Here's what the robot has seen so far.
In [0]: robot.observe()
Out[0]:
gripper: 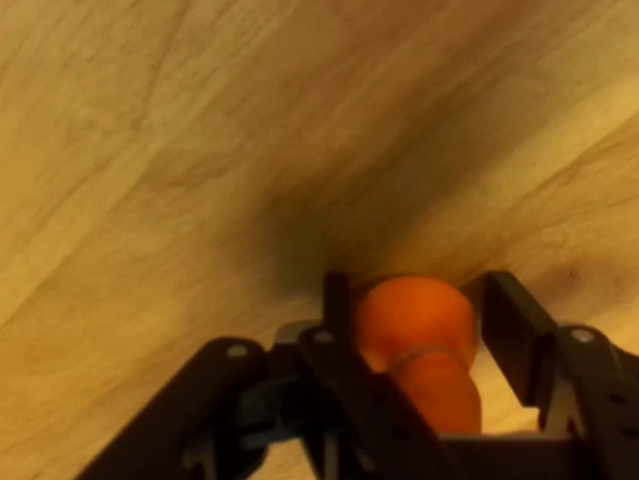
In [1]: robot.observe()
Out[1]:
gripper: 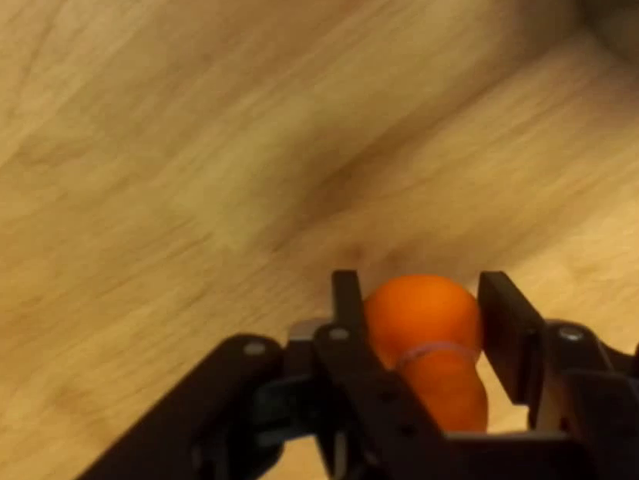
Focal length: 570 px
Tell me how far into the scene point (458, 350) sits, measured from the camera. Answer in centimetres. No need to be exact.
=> 15 centimeters
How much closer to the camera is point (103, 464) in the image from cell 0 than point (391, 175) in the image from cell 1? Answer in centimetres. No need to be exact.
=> 12 centimeters
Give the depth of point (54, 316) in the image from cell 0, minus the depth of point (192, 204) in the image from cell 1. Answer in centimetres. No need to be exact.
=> -3 centimeters
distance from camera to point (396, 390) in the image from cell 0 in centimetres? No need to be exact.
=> 10 centimeters
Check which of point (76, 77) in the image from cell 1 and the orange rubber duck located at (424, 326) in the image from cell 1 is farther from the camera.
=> Point (76, 77) in the image from cell 1
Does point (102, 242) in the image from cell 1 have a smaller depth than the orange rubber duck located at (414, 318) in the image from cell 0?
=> No
